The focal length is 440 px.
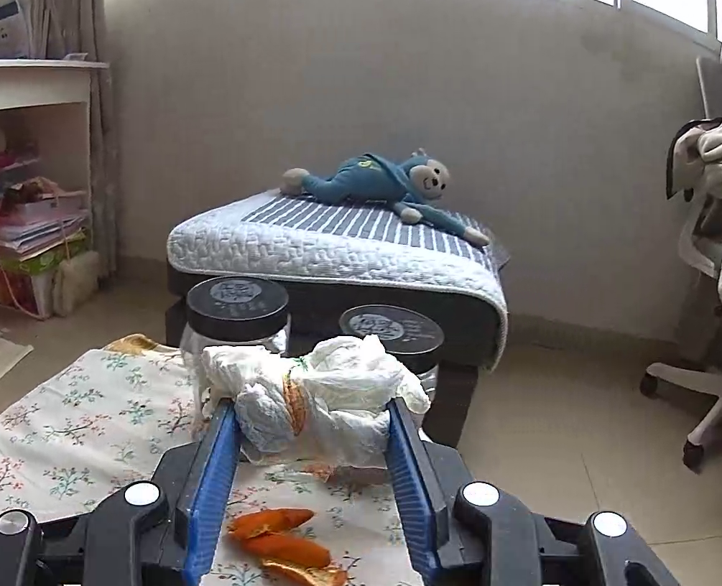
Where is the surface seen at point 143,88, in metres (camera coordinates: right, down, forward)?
(-0.658, -0.644, 1.153)

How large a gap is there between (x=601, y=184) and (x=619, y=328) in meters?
0.469

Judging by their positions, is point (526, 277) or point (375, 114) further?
point (526, 277)

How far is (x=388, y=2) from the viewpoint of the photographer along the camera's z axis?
3.311 ft

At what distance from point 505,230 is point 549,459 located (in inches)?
25.39

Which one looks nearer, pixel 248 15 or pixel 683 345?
pixel 248 15

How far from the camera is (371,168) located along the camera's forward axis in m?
0.936

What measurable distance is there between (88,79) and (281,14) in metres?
0.599

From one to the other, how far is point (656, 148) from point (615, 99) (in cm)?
19.6

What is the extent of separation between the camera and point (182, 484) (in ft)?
0.264

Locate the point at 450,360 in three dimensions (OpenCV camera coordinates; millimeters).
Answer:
(140, 104, 674)

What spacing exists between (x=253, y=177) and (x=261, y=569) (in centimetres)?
111.0

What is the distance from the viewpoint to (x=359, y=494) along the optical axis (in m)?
0.394

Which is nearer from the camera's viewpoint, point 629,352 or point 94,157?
point 94,157

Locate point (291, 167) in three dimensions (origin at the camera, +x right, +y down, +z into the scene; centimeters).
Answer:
(-19.2, -35.5, 120.9)

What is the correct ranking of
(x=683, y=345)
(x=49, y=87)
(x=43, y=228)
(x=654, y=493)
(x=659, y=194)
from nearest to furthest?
(x=654, y=493) → (x=49, y=87) → (x=43, y=228) → (x=659, y=194) → (x=683, y=345)

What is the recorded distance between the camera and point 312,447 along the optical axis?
0.111 meters

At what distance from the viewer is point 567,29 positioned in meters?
0.975

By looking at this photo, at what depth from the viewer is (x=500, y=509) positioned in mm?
76

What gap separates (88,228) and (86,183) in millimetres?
144

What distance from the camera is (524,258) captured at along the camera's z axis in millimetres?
1232

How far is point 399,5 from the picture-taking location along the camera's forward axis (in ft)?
3.313

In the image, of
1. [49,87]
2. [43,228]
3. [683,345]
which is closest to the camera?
[49,87]
